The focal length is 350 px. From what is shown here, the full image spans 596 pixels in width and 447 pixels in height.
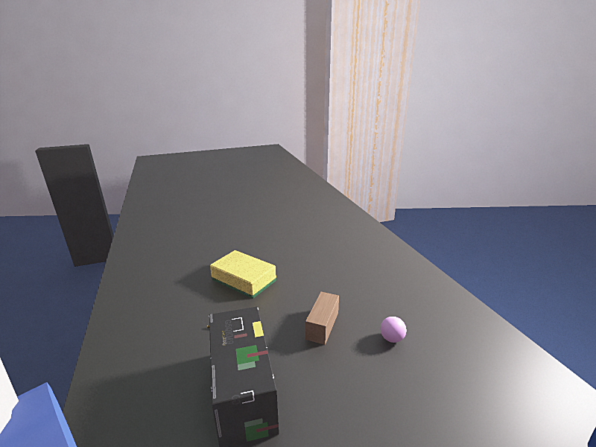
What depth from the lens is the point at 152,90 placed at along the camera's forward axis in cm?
239.6

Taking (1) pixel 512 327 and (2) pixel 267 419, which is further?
(1) pixel 512 327

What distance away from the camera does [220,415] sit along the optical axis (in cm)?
35.0

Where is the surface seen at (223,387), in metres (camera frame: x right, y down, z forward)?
(-0.076, 0.168, 0.357)

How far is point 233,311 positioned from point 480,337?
359mm

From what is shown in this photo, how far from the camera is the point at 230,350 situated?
402 millimetres

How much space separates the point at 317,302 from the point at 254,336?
5.53 inches

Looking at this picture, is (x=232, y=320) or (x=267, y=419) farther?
(x=232, y=320)

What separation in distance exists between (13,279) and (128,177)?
1.001 meters

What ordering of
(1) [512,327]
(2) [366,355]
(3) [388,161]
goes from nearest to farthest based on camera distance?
(2) [366,355]
(1) [512,327]
(3) [388,161]

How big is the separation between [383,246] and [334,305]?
0.272 metres

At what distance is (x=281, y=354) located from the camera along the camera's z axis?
1.600ft

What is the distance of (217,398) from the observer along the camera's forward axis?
0.346 metres

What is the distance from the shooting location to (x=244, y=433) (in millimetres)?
371

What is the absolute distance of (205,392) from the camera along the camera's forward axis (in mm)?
434

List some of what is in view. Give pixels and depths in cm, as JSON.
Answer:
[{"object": "box", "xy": [241, 378], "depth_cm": 36.7}, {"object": "block", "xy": [322, 318], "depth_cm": 50.3}, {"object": "sponge", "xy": [243, 273], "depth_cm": 61.1}, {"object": "ball", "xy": [392, 329], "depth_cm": 48.8}]

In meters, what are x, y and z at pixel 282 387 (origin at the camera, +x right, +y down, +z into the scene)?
(-0.019, 0.206, 0.441)

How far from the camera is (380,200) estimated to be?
98.76 inches
